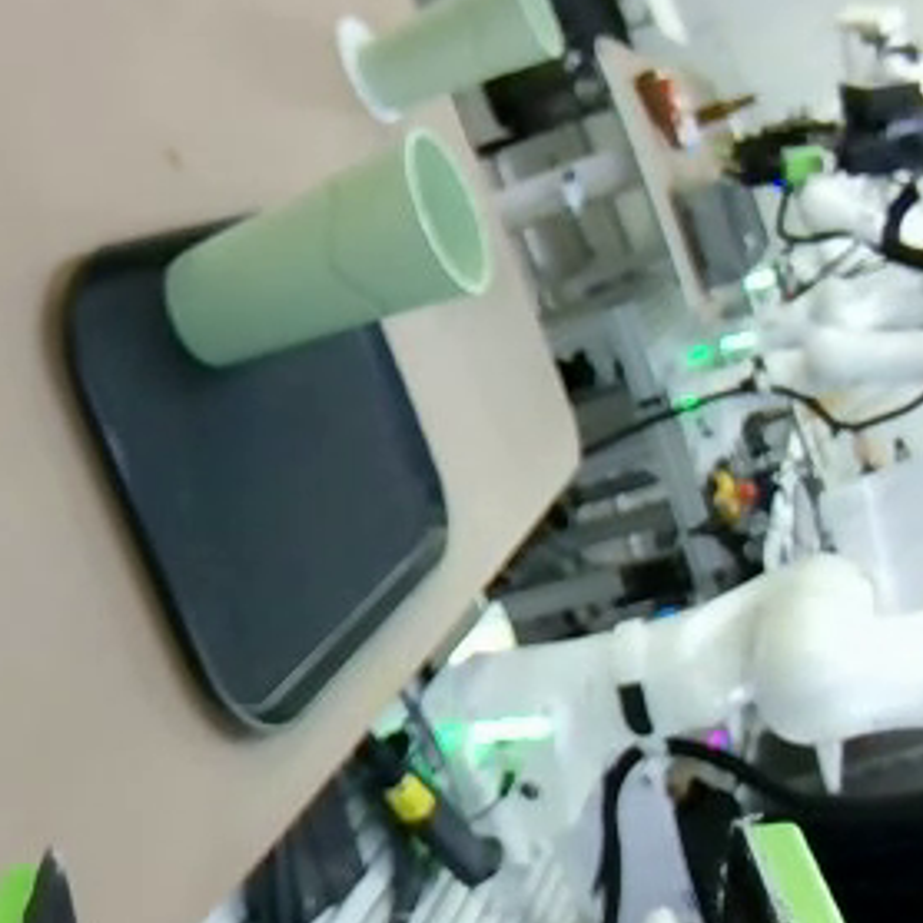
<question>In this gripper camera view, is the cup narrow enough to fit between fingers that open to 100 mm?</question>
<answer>Yes.</answer>
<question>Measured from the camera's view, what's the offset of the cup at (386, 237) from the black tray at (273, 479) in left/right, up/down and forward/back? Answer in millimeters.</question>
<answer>57 mm right, 117 mm up, 130 mm back.</answer>
